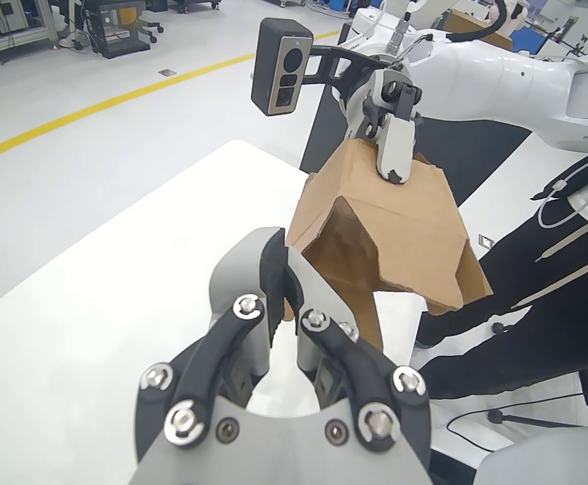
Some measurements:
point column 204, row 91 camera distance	215 cm
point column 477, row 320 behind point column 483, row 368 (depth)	11 cm
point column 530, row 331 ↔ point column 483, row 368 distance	21 cm
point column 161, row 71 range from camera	219 cm
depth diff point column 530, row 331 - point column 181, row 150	-103 cm
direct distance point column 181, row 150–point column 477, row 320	178 cm
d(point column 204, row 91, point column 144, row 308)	229 cm
